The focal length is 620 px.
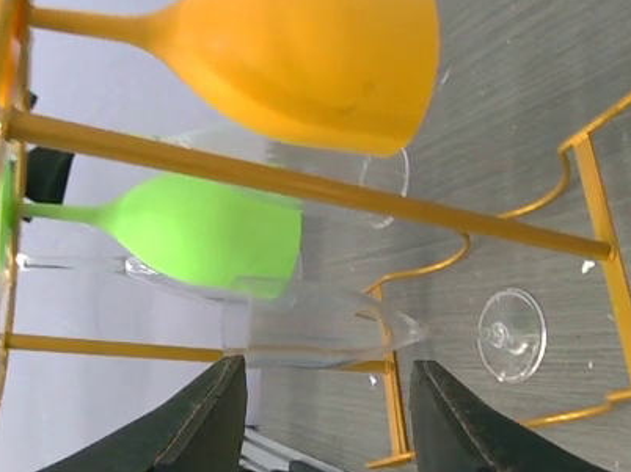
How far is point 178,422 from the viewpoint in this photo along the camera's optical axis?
9.7 centimetres

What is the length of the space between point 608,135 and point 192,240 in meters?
0.27

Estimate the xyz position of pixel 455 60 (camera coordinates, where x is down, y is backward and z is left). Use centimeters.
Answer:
(-15.2, -54.9, -12.3)

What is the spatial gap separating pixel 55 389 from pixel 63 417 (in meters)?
0.04

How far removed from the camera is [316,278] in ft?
2.50

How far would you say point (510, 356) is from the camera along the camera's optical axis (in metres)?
0.44

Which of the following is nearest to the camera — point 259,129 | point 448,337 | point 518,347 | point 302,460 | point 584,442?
point 259,129

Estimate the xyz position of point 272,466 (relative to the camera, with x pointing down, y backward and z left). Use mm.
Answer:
(308, -801, 58)

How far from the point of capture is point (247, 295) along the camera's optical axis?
365mm

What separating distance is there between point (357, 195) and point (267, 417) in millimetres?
662

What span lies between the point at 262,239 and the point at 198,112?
64.5 cm

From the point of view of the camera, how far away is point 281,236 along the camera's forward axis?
38.2 centimetres

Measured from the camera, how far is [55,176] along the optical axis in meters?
0.56

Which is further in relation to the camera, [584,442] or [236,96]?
[584,442]

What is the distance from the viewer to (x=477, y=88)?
516mm

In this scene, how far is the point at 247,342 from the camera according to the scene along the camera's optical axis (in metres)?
0.36

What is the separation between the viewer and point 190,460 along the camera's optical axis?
0.09 meters

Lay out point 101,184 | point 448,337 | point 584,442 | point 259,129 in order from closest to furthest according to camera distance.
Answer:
1. point 259,129
2. point 584,442
3. point 448,337
4. point 101,184

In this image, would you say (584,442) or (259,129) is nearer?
(259,129)

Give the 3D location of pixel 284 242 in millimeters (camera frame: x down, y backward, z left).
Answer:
(4, -383, 19)

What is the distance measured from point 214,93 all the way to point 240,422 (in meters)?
0.16

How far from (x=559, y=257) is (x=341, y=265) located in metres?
0.32
